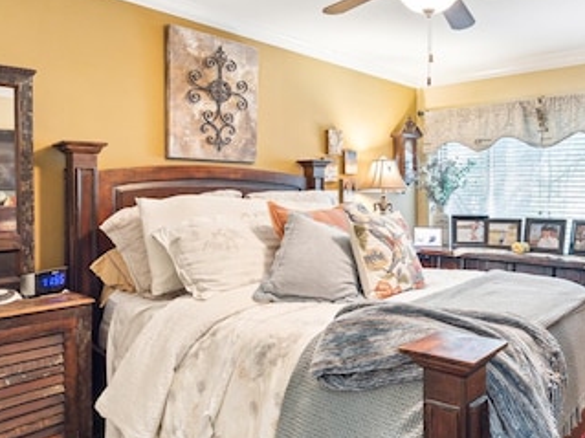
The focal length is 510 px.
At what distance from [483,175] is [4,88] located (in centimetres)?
354

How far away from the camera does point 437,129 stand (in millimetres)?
4807

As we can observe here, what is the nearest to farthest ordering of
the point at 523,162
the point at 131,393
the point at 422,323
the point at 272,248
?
the point at 422,323 < the point at 131,393 < the point at 272,248 < the point at 523,162

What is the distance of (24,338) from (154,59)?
1.74 meters

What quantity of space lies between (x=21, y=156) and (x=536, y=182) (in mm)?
3606

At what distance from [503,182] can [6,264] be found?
365 centimetres

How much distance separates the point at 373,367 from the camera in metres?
1.30

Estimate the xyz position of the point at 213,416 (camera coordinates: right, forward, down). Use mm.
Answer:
(-251, 1772, 670)

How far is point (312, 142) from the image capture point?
4160mm

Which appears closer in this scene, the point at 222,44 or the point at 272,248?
the point at 272,248

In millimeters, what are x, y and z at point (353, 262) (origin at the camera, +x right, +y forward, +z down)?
(290, 2363, 206)

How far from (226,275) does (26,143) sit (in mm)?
1179

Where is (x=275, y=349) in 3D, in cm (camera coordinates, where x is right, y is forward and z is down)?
(-4, 166, 42)

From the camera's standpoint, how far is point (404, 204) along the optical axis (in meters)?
4.94

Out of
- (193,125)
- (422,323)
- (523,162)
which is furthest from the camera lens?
(523,162)

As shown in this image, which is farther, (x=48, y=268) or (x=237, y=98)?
(x=237, y=98)

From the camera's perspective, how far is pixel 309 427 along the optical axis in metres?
1.41

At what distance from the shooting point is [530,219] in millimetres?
4055

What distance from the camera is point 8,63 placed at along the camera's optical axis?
9.39 feet

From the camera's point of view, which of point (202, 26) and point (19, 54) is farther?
point (202, 26)

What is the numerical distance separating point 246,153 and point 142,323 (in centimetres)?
162

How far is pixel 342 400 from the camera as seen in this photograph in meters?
1.35

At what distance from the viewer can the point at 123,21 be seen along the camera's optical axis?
10.6ft
